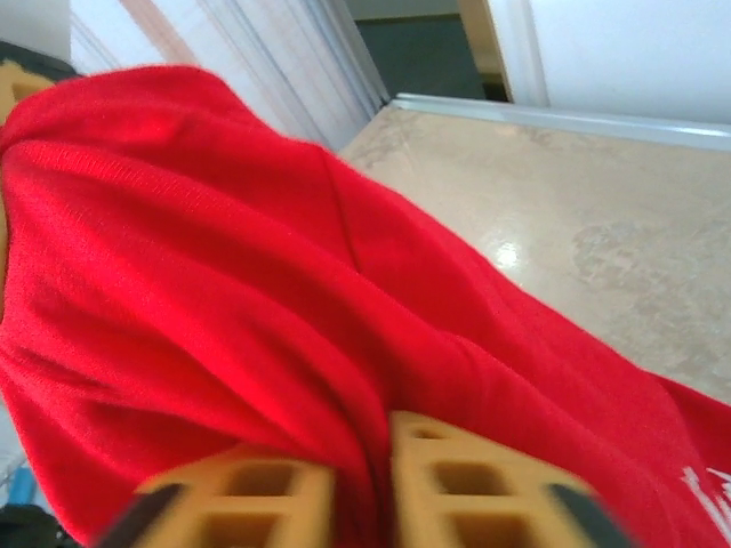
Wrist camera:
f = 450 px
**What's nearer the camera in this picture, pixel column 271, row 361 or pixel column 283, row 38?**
Pixel column 271, row 361.

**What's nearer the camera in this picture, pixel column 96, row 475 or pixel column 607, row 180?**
Pixel column 96, row 475.

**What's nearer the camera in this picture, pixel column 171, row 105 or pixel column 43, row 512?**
Pixel column 171, row 105.

